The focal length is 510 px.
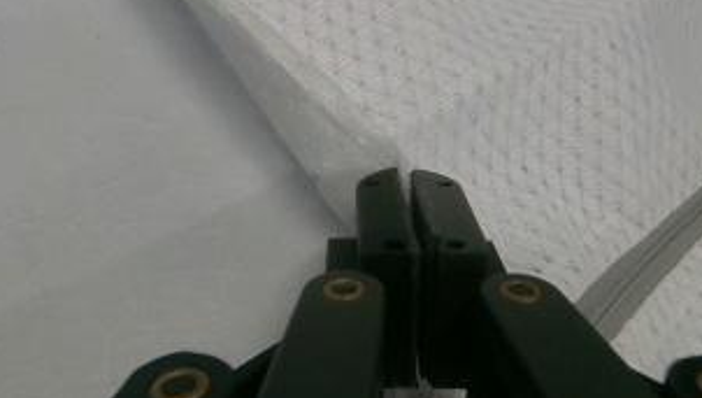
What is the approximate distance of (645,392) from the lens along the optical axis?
5.5 cm

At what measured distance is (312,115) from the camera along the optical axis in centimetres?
10.9

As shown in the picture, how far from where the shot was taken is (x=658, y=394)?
0.060 metres

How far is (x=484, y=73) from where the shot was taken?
15.1 cm

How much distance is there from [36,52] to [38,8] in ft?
0.037

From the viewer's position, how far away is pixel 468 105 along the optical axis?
0.144 meters

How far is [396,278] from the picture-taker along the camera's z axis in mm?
84

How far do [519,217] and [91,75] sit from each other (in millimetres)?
109

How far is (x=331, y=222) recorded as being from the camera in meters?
0.102

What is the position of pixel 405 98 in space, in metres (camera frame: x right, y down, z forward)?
(0.015, -0.027, 0.138)

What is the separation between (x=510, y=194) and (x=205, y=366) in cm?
10.0

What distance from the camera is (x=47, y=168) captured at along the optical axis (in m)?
0.102

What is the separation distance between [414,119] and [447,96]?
0.014 metres

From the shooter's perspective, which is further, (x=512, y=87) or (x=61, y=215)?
(x=512, y=87)

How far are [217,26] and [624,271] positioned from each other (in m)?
0.125

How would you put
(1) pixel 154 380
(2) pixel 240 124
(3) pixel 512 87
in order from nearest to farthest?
(1) pixel 154 380, (2) pixel 240 124, (3) pixel 512 87

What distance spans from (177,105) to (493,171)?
0.083m

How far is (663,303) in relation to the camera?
5.59 inches

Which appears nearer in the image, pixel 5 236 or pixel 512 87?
pixel 5 236

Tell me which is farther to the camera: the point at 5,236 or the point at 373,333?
the point at 5,236

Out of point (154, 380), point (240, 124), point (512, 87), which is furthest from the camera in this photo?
point (512, 87)

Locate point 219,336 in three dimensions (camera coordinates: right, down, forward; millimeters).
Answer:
(-26, 27, 99)

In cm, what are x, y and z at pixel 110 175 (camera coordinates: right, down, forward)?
(-4.9, -0.5, 10.5)
